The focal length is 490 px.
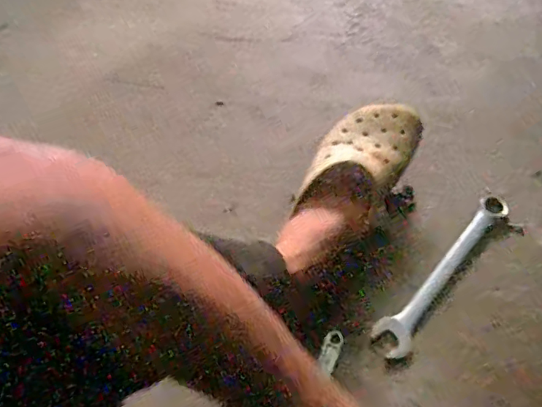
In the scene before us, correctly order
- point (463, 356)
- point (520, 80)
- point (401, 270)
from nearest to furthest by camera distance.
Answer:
point (463, 356) → point (401, 270) → point (520, 80)

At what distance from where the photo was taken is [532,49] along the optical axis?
73.4cm

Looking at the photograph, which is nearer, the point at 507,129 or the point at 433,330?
the point at 433,330

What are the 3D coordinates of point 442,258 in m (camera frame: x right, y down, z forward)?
(0.208, 0.067, 0.598)

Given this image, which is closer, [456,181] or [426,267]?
[426,267]

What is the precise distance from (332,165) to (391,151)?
0.07 metres

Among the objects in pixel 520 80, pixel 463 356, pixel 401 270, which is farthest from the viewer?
pixel 520 80

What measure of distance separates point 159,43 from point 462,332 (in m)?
0.61

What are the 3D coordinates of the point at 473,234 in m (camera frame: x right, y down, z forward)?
(0.249, 0.038, 0.606)

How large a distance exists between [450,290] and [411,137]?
18.4cm

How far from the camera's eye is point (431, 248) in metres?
0.61

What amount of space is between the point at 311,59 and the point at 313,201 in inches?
15.43

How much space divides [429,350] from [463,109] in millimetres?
415

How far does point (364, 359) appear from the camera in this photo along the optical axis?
0.53 m

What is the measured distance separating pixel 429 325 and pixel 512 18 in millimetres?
508

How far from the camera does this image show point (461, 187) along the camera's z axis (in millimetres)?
747

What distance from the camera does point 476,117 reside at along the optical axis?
766 millimetres

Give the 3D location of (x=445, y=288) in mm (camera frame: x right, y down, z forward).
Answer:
(203, 99, 572)

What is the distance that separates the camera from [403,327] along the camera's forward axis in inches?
21.59

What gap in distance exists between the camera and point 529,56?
0.74 m

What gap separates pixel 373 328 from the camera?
1.800 ft

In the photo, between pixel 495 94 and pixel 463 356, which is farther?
pixel 495 94

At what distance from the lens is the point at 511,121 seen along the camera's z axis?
0.74 meters
